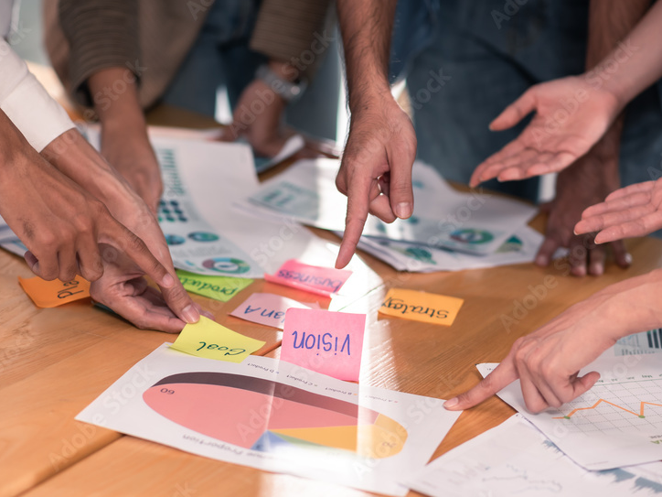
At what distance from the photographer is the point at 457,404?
72 centimetres

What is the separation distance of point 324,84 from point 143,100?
1.56 feet

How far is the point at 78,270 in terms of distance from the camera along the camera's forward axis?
829mm

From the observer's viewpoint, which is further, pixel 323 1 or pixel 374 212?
pixel 323 1

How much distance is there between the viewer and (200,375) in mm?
744

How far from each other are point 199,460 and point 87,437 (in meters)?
0.11

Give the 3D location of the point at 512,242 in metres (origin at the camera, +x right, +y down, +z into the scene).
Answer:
(0.30, -0.01, 1.15)

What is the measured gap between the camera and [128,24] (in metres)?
1.36

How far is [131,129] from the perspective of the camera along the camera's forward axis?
1.23 metres

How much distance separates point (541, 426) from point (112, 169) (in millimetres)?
623

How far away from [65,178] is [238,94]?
0.99 meters

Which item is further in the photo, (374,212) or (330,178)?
(330,178)

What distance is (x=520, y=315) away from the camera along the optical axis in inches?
36.9

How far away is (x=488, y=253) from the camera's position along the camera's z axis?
1.11 m

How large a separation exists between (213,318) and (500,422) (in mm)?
379

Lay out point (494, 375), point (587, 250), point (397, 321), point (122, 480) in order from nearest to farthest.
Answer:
point (122, 480), point (494, 375), point (397, 321), point (587, 250)

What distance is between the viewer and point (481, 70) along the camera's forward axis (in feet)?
4.80

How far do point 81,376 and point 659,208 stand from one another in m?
0.72

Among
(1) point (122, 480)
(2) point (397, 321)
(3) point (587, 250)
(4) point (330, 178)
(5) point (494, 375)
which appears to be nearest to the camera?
(1) point (122, 480)

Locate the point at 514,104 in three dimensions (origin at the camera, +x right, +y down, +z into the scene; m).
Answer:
(0.30, -0.23, 1.12)

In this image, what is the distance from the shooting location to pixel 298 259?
3.42 feet

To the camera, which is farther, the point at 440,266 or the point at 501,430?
the point at 440,266

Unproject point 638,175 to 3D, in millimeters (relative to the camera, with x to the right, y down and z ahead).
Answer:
(580, -138, 1304)
